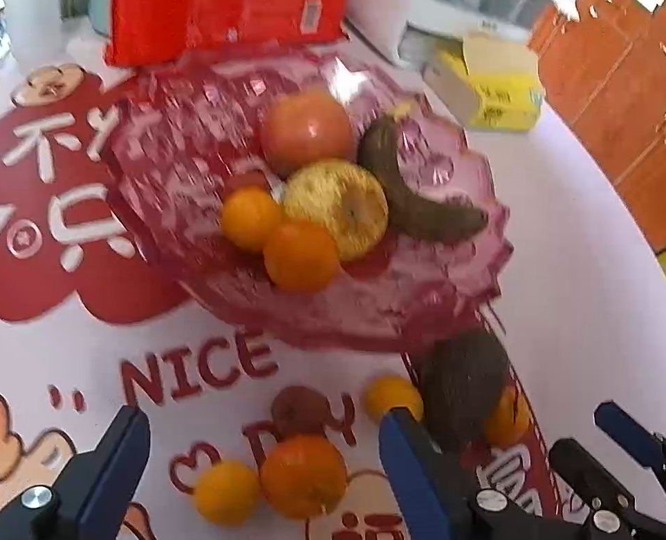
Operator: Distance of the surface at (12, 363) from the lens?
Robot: 19.3 centimeters.
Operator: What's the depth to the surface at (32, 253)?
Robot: 23.2 centimeters.
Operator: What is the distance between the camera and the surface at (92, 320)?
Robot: 22.6 centimeters.
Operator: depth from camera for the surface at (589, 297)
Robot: 40.1 centimeters.
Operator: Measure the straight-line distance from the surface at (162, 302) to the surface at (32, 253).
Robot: 10.1 centimeters.
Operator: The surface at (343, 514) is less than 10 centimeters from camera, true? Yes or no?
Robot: No.
